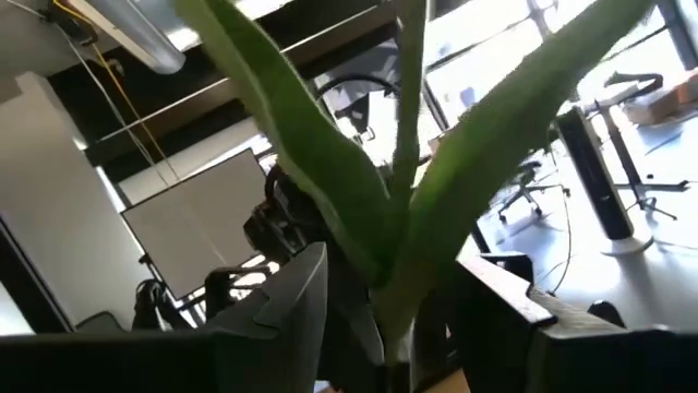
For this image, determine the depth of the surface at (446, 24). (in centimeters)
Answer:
Around 377.4 centimeters.
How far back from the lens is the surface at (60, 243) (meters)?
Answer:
The camera is 2.992 meters from the surface at (60, 243).
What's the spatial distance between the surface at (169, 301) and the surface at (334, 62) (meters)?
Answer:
The distance is about 2.584 meters.
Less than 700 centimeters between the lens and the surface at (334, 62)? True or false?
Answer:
True
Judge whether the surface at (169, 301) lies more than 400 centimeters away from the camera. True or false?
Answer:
False
